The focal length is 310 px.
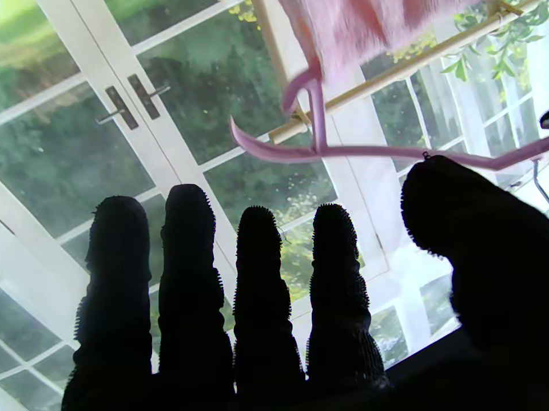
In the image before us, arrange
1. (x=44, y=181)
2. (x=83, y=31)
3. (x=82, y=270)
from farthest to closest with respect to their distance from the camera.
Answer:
1. (x=82, y=270)
2. (x=44, y=181)
3. (x=83, y=31)

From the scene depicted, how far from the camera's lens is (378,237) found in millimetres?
686

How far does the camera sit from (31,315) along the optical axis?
0.614 metres

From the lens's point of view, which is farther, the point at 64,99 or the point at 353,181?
the point at 353,181

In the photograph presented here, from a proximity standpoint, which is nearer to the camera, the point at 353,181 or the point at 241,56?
the point at 241,56

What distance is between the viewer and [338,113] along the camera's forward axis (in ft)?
1.949

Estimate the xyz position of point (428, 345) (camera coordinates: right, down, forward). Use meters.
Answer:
(0.424, 0.384, 0.848)

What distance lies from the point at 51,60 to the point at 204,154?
266 mm

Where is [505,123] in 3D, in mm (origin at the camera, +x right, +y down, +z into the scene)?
(520, -185, 693)

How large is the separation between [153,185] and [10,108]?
239 millimetres

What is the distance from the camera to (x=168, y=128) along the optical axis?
0.543m

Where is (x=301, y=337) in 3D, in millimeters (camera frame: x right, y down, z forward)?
(66, 321, 755)

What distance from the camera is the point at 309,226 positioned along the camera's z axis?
0.649 metres

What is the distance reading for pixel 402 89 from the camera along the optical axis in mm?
615

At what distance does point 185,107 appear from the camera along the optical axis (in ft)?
1.754

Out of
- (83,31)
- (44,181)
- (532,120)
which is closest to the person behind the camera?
(83,31)

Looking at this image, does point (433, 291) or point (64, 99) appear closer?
point (64, 99)

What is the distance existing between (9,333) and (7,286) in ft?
0.369

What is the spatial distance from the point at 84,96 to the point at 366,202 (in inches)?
21.43

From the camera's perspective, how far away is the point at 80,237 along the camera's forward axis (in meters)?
0.585

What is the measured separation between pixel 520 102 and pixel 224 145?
66.6 centimetres

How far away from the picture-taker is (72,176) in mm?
541

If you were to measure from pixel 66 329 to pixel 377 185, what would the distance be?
70.8 centimetres
